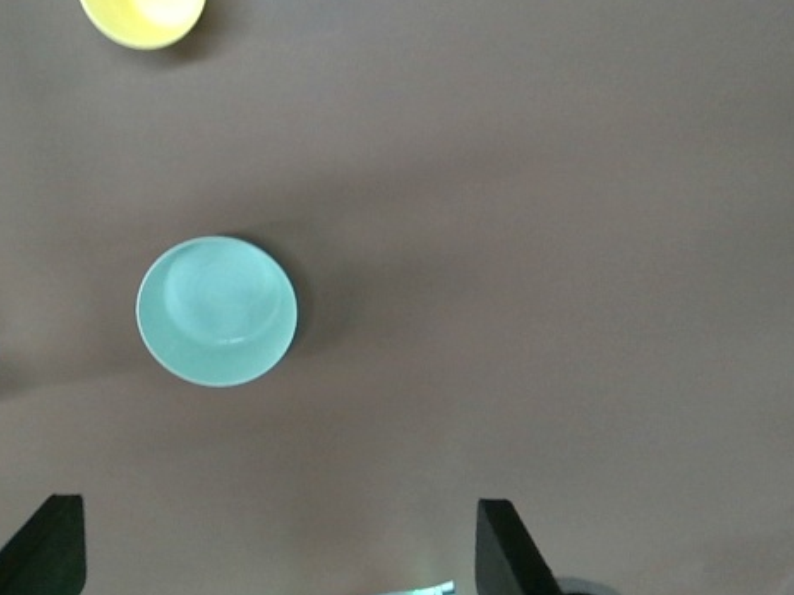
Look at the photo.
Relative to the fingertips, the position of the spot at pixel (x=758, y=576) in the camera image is lower.
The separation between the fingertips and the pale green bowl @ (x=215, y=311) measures 38 centimeters.
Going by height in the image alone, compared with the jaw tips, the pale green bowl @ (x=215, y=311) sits higher.
